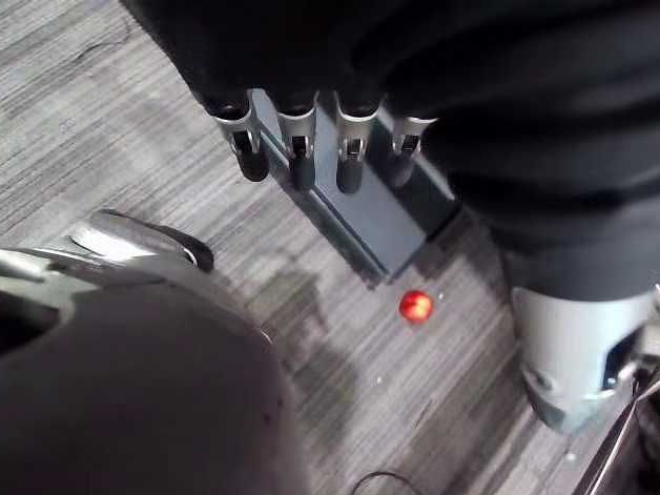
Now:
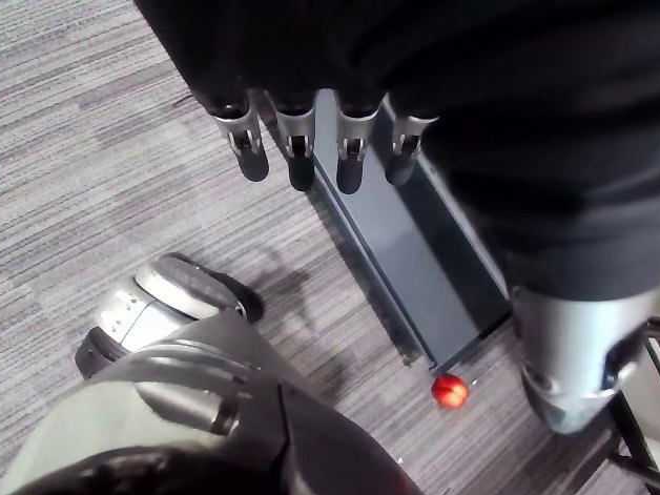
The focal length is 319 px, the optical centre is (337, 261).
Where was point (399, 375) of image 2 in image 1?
[365, 300]
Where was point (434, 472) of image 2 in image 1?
[414, 387]
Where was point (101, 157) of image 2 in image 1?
[12, 127]
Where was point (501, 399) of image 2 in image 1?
[471, 308]
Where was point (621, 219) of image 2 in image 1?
on the gripper
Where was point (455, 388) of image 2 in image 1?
[419, 301]
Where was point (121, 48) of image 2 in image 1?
[15, 15]
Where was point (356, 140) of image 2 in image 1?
on the gripper
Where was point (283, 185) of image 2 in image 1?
[210, 128]
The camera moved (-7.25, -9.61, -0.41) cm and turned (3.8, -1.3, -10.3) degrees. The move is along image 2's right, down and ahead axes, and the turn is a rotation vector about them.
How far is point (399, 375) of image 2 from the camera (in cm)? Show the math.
In image 1: (365, 300)
Lens distortion: small
Corrected for the turn = (365, 300) rotated by (-3.8, 1.3, 10.3) degrees = (363, 327)
Parallax in y = 327 - 375 = -48 px
Pixels from centre = 327 - 261 = 66 px
Depth = (focal length * move down - pixels from centre * move ahead) / parallax = (319 * (-9.61) - 66 * (-0.41)) / (-48) = (-3065.59 - (-27.06)) / (-48) = -3038.53 / (-48) = 63.3 cm
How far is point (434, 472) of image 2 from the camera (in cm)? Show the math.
In image 1: (414, 387)
Lens distortion: small
Corrected for the turn = (414, 387) rotated by (-3.8, 1.3, 10.3) degrees = (398, 426)
Parallax in y = 426 - 472 = -46 px
Pixels from centre = 426 - 261 = 165 px
Depth = (focal length * move down - pixels from centre * move ahead) / parallax = (319 * (-9.61) - 165 * (-0.41)) / (-46) = (-3065.59 - (-67.65)) / (-46) = -2997.94 / (-46) = 65.2 cm
